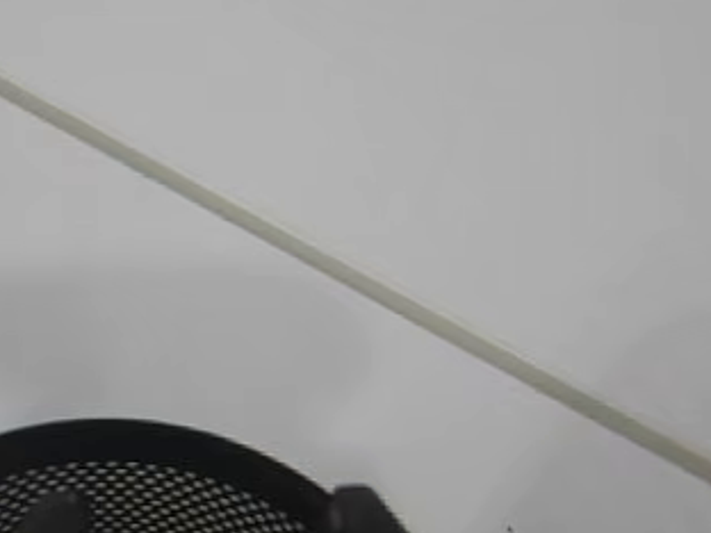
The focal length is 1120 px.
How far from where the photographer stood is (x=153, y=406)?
0.257 m

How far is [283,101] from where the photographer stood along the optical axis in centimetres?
32.6

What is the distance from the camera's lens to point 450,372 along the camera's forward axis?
27.7 cm

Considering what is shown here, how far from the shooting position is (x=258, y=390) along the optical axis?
26.4cm

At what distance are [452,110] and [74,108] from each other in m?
0.110

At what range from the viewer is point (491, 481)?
0.261 metres

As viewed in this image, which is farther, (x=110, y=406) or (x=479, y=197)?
(x=479, y=197)

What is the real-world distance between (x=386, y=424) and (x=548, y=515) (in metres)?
0.041

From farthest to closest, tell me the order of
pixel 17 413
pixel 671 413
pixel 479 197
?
1. pixel 479 197
2. pixel 671 413
3. pixel 17 413

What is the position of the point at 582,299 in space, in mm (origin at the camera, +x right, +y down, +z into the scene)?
(58, 9, 300)

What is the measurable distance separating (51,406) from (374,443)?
0.248 feet

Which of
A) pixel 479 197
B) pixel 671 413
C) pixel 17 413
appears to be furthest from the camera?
pixel 479 197

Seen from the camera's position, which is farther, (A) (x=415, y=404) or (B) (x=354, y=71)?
(B) (x=354, y=71)

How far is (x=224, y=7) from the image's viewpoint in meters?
0.345

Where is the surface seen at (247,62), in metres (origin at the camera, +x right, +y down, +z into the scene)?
(-0.032, -0.061, 0.333)

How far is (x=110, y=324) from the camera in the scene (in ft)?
0.878

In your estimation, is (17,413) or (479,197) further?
(479,197)

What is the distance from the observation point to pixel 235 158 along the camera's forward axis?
309 millimetres

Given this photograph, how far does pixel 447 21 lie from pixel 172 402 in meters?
0.164

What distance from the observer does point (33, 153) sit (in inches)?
11.64

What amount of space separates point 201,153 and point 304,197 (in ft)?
0.103

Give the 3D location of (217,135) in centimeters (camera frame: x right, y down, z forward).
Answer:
(-3.9, -3.7, 31.3)

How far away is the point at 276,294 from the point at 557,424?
74 millimetres
